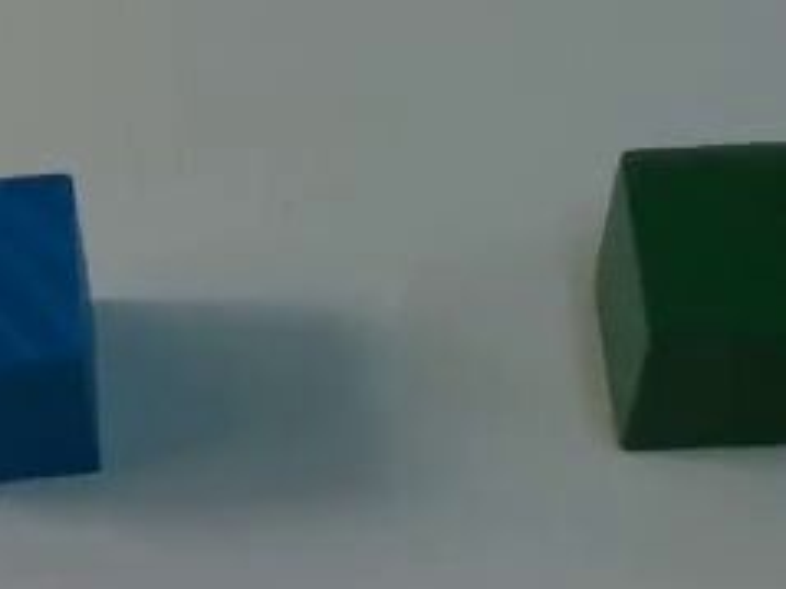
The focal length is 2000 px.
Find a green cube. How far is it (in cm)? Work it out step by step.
Pixel: (741, 297)
Edges: (734, 146), (744, 446)
Apparent size = sqrt((744 - 734)^2 + (446 - 146)^2) = 300 px
True size: about 6.7 cm
Depth = focal length * true size / apparent size = 2000 * 6.7 / 300 = 44.7 cm
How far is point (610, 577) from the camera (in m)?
0.44
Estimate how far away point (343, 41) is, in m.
0.53
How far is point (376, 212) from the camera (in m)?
0.49
